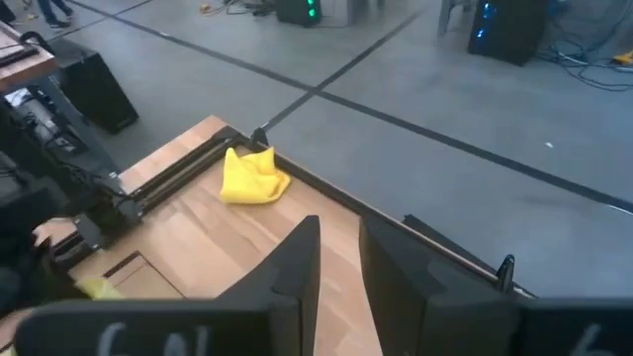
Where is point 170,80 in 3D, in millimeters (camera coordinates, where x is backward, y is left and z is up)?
(-2963, 1297, 891)

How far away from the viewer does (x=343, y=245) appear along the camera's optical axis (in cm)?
65.5

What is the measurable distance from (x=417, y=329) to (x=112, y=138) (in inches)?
113.33

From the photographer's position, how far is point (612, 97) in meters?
2.133

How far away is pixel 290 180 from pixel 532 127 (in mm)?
1923

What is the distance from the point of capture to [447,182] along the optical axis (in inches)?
71.40

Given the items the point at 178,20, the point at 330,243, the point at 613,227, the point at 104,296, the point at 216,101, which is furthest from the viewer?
the point at 178,20

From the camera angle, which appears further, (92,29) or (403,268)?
(92,29)

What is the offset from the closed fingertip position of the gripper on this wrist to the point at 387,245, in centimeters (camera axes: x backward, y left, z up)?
(2.5, -0.8, 0.1)

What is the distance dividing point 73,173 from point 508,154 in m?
2.051

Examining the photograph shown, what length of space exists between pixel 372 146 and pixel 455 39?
1.569m

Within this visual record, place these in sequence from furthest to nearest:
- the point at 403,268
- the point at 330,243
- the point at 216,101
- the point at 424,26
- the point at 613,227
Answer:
the point at 424,26, the point at 216,101, the point at 613,227, the point at 330,243, the point at 403,268

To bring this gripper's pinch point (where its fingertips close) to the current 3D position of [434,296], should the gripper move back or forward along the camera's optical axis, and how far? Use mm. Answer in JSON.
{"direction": "back", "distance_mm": 49}

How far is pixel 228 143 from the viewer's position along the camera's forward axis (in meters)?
0.892

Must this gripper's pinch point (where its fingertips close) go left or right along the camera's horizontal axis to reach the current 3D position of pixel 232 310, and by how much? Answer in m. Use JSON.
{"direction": "left", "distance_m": 0.020}

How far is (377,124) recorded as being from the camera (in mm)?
2223

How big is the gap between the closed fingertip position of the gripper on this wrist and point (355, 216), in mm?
601

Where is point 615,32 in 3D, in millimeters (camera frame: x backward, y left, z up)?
(-2415, -2242, 1086)

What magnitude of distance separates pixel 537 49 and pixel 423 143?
1.473 metres

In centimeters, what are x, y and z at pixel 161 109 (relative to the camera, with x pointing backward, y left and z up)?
(-265.8, 123.5, 56.5)

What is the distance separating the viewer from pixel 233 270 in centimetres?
64.9

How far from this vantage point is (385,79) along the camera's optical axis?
8.462 ft

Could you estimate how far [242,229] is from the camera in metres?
0.714

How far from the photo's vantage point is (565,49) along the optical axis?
2543 millimetres

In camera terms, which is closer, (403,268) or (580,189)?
(403,268)

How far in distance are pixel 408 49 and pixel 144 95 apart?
7.644ft

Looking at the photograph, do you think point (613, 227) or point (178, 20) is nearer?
point (613, 227)
